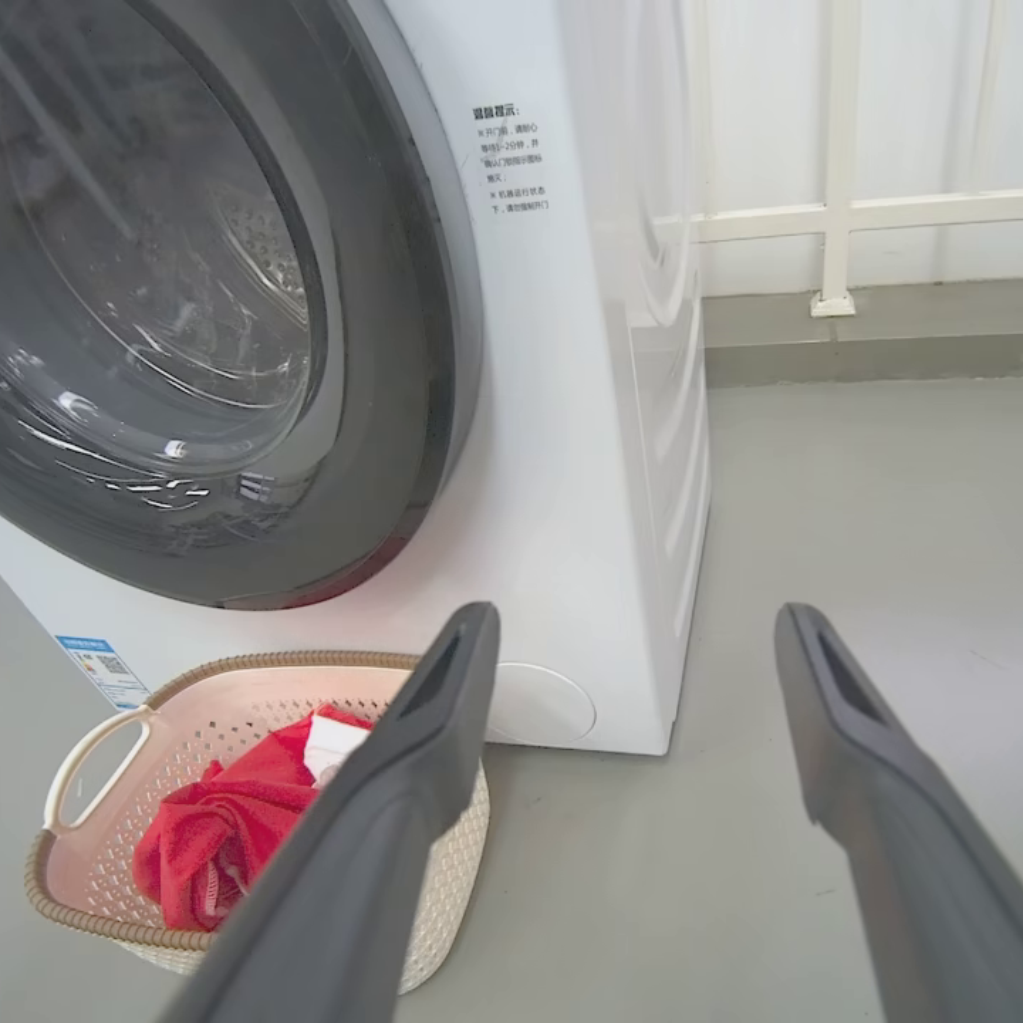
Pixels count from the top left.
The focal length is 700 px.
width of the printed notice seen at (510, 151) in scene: 1.4 in
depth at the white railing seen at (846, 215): 45.7 in
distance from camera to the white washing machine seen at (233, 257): 16.8 in
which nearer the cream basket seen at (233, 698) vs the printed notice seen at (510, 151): The printed notice
